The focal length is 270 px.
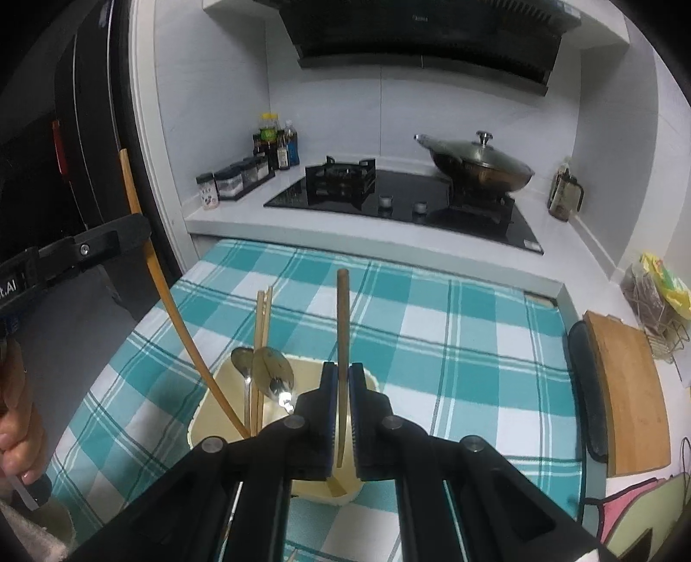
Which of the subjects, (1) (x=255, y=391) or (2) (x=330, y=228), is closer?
(1) (x=255, y=391)

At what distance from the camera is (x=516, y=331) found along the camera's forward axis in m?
0.42

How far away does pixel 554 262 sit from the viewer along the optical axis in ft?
1.60

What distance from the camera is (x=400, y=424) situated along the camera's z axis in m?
0.08

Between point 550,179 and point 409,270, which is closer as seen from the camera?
point 409,270

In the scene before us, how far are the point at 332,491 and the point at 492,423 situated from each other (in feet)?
0.78

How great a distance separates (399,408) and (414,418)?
0.03 metres

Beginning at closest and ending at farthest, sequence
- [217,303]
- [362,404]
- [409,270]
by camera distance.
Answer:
[362,404] < [217,303] < [409,270]

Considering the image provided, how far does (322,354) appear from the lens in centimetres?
40.9

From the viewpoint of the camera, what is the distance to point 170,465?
0.854 ft

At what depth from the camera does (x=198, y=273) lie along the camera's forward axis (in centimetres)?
57.8

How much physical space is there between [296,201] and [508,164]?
59.0 cm

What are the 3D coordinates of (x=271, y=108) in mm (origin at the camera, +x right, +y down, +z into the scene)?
(-307, -837, 917)

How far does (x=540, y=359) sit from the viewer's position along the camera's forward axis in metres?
0.37

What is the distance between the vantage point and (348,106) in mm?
845

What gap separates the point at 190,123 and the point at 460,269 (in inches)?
33.73

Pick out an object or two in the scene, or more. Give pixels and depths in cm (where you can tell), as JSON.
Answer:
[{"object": "cream utensil holder", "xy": [211, 418], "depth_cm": 22.2}, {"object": "tablecloth", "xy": [475, 346], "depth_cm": 40.5}, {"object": "wooden cutting board", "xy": [626, 389]}]

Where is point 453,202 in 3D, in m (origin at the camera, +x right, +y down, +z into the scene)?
(0.320, -0.274, 0.673)
